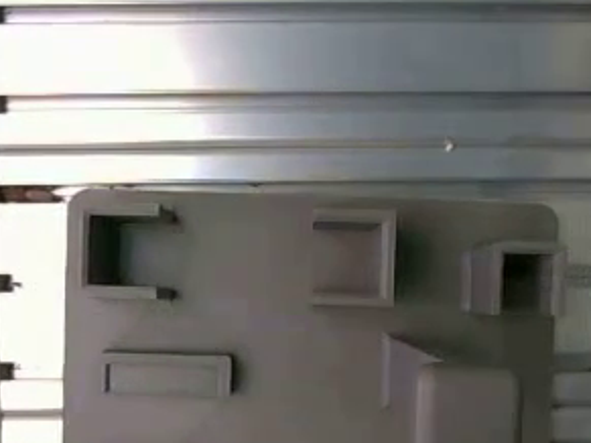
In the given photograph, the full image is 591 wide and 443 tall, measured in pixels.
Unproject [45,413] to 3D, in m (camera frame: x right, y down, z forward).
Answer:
(-0.113, 0.087, 0.359)

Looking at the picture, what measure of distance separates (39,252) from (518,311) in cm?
21.4

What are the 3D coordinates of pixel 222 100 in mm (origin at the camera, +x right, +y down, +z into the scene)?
(-33, -53, 369)

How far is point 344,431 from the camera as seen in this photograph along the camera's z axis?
13.82 inches

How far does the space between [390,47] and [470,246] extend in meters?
0.096

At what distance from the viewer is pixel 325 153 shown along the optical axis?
367 millimetres

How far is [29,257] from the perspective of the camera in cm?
36.4

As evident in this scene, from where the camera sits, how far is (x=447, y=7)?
1.217 ft

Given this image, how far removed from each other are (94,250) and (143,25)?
10.9cm

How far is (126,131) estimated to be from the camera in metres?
0.368

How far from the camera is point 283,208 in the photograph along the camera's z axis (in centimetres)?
35.9

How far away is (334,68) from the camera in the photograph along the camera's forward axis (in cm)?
36.9

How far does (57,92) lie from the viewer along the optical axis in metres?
0.369

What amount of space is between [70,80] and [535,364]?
24.4 centimetres

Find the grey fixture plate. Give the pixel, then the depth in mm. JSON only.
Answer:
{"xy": [273, 421], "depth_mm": 351}
